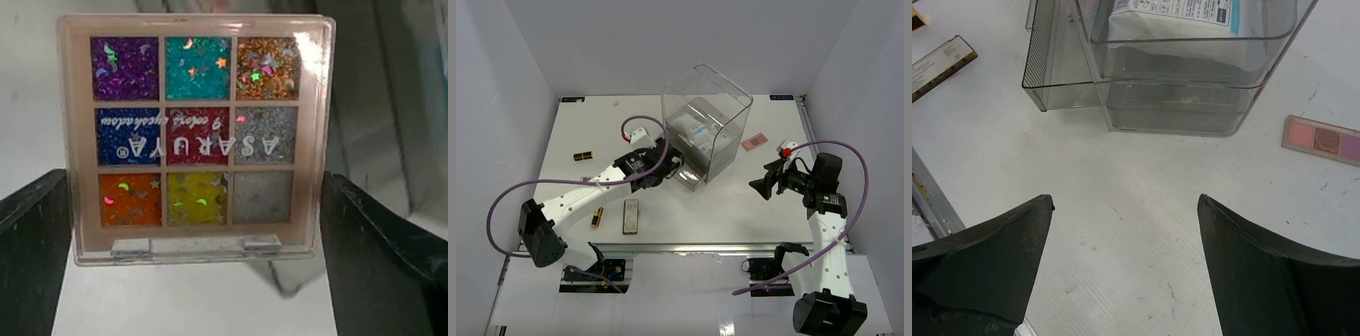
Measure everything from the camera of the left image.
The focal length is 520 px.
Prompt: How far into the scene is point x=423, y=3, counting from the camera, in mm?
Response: 230 mm.

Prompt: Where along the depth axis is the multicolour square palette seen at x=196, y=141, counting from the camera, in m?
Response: 0.140 m.

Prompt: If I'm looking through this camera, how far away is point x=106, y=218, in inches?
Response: 5.7 in.

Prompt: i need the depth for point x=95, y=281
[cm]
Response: 33.8 cm.

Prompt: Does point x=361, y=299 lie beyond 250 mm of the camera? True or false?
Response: False.

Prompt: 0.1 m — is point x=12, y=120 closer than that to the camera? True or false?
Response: False.

